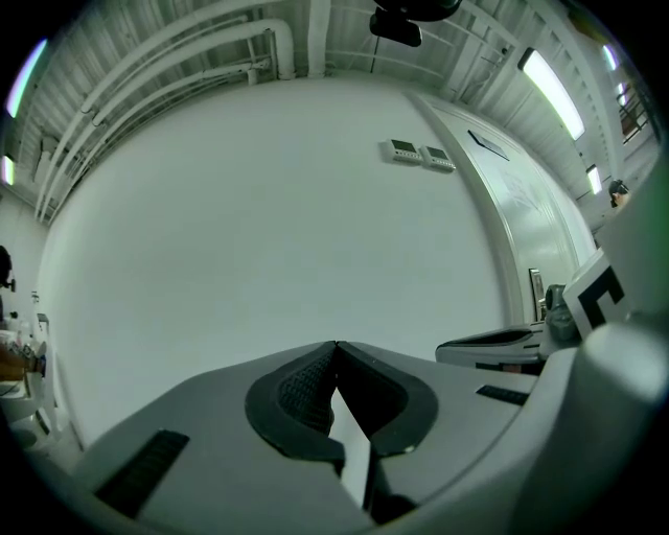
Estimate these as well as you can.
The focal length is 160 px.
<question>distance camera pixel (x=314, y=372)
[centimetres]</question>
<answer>The camera is 7.6 centimetres from pixel (x=314, y=372).</answer>
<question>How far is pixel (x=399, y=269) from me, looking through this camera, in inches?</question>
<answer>Roughly 10.3 inches.</answer>
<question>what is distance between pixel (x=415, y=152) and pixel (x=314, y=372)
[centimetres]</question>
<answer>My estimate is 52.4 centimetres.</answer>
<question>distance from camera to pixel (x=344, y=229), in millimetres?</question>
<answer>Around 273 millimetres.</answer>
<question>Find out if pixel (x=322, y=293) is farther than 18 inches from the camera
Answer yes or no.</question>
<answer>No</answer>
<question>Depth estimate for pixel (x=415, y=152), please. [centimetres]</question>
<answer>Approximately 35.4 centimetres.</answer>
